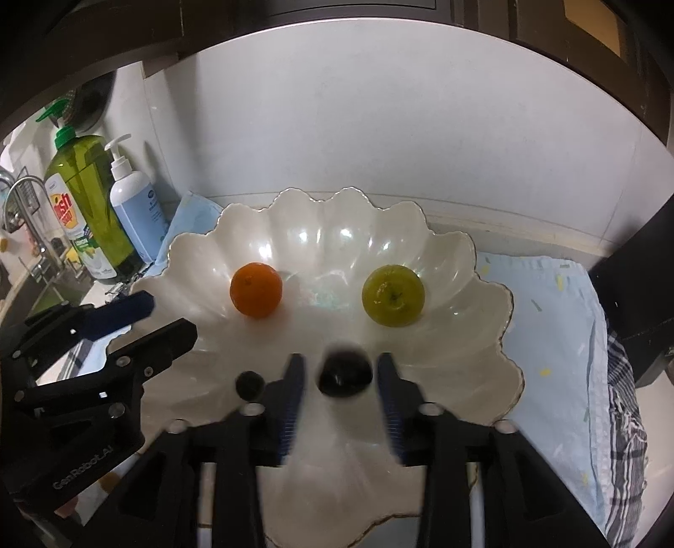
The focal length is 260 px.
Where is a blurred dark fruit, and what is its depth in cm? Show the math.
Position in the image: (346, 375)
Endpoints: (319, 373), (372, 373)
Size in pixels = 372 - 319 = 53 px
True size ~ 2.3 cm
Distance = focal length * true size / size in pixels = 260 * 2.3 / 53 = 11.3 cm
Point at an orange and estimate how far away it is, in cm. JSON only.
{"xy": [256, 289], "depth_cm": 20.0}
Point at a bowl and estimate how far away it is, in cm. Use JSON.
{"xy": [485, 295], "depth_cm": 15.8}
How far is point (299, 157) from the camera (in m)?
0.239
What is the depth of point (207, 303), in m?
0.219
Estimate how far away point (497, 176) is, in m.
0.212
